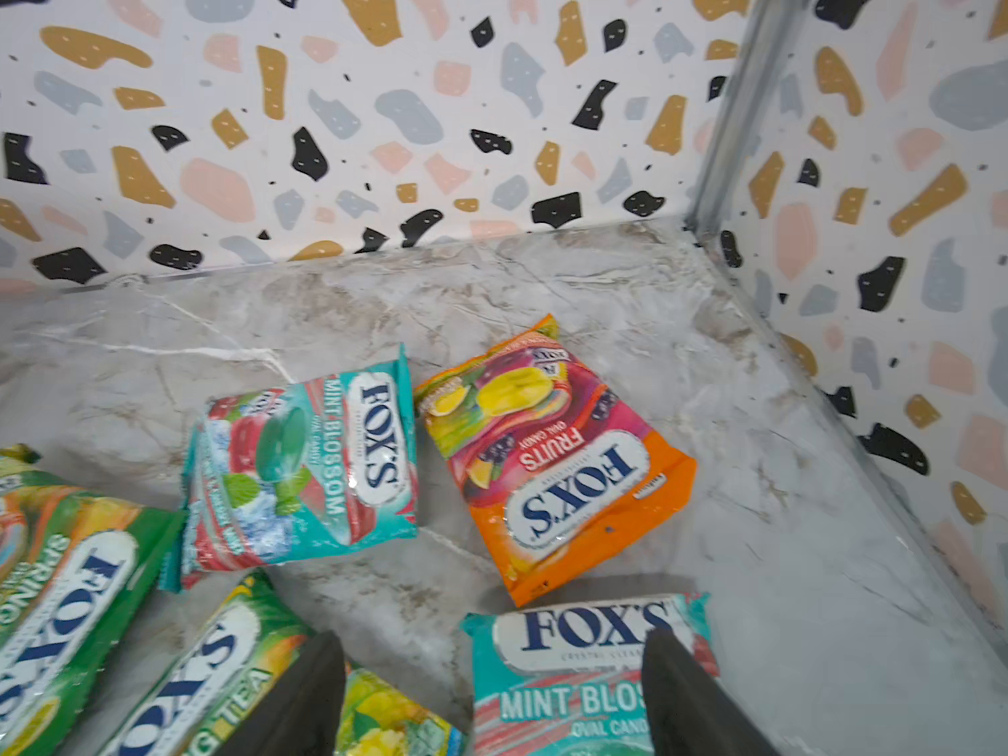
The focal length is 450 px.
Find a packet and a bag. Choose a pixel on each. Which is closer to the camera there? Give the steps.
Packet: pixel (571, 479), depth ~ 26.9 cm
Bag: pixel (398, 748), depth ~ 20.0 cm
Depths: 20.0 < 26.9
Answer: bag
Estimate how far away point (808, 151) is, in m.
0.385
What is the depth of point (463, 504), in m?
0.294
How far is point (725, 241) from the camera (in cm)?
50.8
